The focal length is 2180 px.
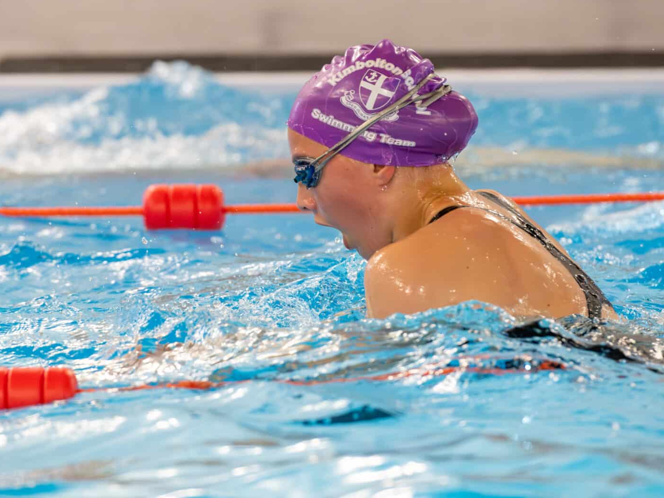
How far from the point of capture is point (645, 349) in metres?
5.35

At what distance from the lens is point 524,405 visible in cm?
486

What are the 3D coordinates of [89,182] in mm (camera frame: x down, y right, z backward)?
(-376, -1365, -12260)

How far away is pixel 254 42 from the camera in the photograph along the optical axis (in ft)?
69.7

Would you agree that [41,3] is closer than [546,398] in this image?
No

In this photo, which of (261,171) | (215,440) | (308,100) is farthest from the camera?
(261,171)

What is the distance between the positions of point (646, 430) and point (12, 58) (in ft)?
55.3

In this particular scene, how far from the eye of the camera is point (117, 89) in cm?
1662

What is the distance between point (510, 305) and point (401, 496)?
1.27 metres

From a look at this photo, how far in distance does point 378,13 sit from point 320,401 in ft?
58.7

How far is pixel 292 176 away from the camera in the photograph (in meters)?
12.6

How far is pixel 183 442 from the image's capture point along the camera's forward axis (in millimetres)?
4658

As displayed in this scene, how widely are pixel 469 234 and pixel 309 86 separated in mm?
774

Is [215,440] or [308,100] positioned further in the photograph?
[308,100]

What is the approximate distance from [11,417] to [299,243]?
462 centimetres

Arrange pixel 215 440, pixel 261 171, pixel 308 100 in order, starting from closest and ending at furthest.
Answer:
1. pixel 215 440
2. pixel 308 100
3. pixel 261 171

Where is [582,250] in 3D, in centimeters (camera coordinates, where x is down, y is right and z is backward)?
(1, 103, -890)

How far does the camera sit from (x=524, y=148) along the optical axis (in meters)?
14.0

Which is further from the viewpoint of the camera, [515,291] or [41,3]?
[41,3]

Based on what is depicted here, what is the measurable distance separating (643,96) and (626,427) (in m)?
12.3

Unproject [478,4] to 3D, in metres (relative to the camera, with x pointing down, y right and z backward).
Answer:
(-2.58, 1.55, -22.97)

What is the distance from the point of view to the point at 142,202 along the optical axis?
433 inches

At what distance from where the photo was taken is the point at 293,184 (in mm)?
12103
